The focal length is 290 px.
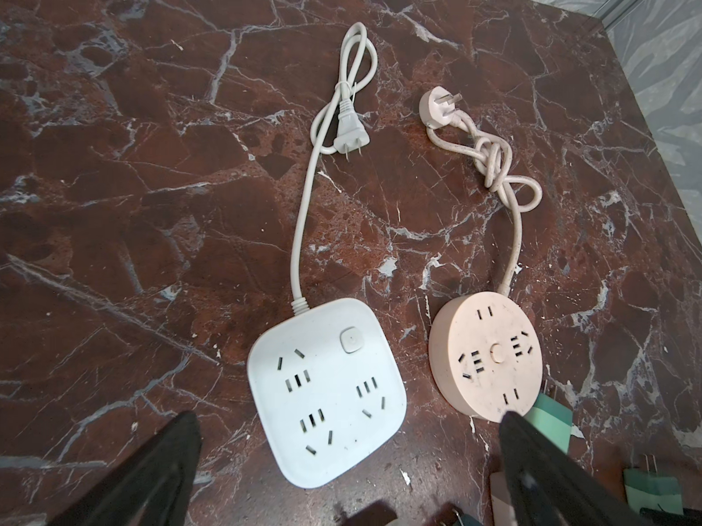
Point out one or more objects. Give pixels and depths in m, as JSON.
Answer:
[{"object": "white square socket block", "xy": [325, 391], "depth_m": 0.198}]

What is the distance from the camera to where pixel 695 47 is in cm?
48.3

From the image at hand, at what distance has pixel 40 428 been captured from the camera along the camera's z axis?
6.74 inches

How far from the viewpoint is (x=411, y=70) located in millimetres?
345

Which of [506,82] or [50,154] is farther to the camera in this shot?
[506,82]

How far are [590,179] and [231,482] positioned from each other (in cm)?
52.8

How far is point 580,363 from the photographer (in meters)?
0.320

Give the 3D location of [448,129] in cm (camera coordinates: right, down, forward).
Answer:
(11.3, -14.4, 34.1)

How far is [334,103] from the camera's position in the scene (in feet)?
0.918

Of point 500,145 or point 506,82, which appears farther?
point 506,82

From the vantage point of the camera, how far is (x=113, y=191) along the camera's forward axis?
21.3 centimetres

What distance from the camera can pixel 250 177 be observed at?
0.249 metres

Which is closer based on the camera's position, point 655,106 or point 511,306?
point 511,306

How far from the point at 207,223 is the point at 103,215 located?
2.60 inches

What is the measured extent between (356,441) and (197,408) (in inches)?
4.26

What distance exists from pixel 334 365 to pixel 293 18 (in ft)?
1.062

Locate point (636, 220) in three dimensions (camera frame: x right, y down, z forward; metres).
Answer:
(0.414, -0.058, 0.424)

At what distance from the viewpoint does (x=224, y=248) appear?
0.228 m
